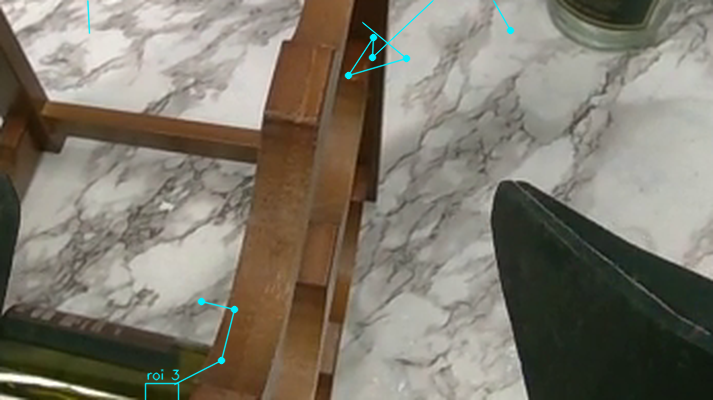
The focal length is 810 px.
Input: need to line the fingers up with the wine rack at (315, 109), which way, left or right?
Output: right
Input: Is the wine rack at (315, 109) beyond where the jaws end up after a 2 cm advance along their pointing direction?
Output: yes
